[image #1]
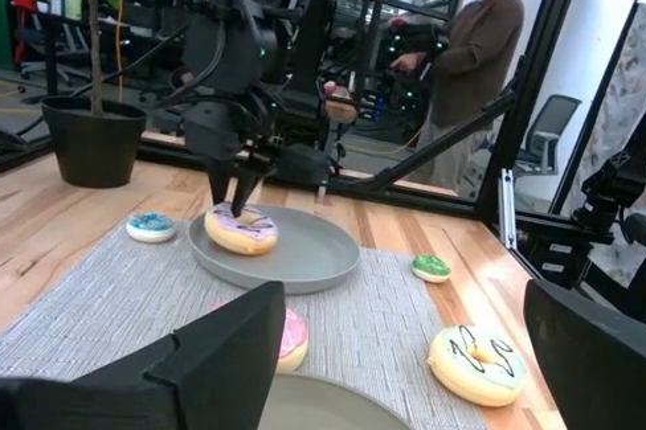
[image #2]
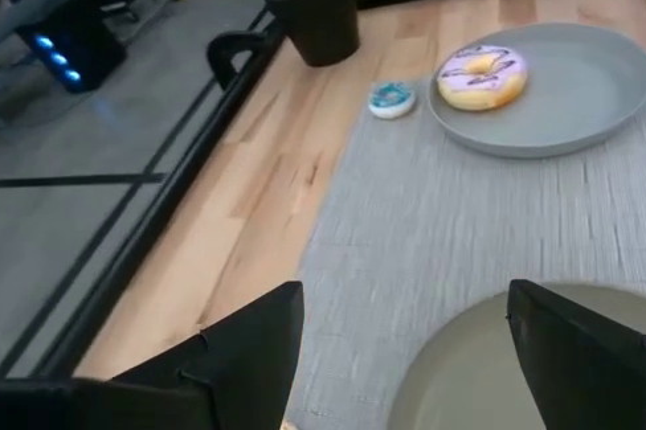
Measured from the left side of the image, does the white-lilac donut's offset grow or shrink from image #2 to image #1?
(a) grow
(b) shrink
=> b
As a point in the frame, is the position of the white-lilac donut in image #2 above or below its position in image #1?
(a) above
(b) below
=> a
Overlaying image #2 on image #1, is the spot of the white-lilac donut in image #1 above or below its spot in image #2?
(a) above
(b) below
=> b
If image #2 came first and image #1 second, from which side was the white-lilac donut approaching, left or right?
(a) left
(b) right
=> b
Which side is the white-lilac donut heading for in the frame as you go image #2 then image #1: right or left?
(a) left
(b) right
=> a
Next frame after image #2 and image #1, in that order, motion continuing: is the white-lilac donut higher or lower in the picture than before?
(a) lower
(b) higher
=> a
